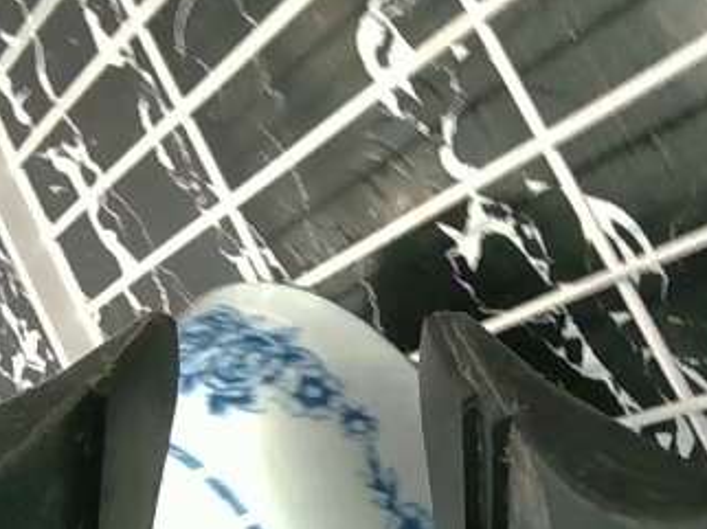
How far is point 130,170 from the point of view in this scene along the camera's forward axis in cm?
31.0

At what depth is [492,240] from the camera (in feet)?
0.722

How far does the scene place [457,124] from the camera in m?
0.217

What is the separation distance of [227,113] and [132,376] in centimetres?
17.1

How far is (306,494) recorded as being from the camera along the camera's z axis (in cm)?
16.2

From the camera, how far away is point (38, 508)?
0.075m

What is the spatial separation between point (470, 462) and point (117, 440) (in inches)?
1.63

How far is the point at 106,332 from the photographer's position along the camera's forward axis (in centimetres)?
34.8

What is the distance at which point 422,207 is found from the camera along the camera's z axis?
23.1cm

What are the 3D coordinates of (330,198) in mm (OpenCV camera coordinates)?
(-7, -19, 252)

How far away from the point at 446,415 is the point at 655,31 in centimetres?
10.5

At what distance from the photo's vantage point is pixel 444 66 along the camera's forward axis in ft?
0.706

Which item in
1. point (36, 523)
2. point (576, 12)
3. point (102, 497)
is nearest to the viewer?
point (36, 523)

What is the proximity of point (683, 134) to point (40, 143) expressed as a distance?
0.255 meters

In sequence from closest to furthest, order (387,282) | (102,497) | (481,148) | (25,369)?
(102,497)
(481,148)
(387,282)
(25,369)

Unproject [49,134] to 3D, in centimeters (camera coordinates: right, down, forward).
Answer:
(-12.0, -5.1, 33.9)

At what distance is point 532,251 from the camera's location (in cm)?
21.3

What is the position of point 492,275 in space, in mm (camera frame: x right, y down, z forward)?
(36, 3, 223)

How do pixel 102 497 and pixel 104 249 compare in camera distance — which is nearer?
pixel 102 497

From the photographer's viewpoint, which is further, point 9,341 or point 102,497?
point 9,341

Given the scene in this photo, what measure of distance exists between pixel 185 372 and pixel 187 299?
5.20 inches

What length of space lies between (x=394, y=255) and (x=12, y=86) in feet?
0.646

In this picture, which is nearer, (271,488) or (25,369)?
(271,488)
